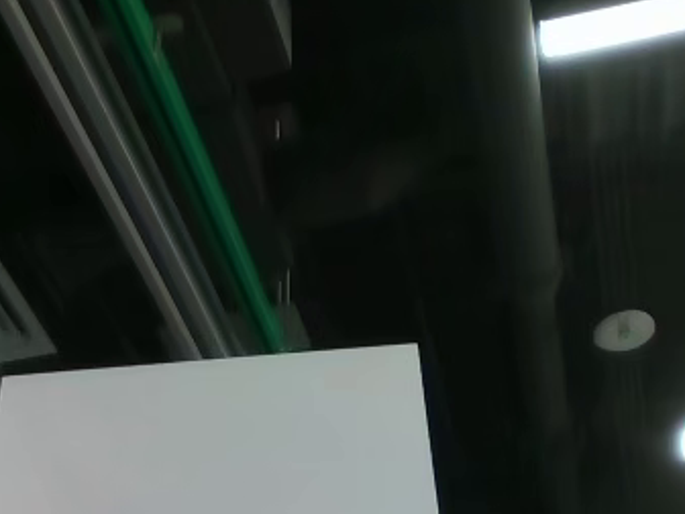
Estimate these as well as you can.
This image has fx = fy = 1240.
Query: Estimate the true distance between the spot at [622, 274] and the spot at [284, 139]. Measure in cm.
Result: 104.7 centimetres
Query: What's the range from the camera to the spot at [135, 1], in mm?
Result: 2193 millimetres
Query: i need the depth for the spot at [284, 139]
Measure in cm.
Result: 285.3 centimetres
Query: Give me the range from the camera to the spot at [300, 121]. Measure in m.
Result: 2.806 metres
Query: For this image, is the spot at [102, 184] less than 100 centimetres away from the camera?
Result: No
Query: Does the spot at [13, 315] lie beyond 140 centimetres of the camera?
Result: Yes
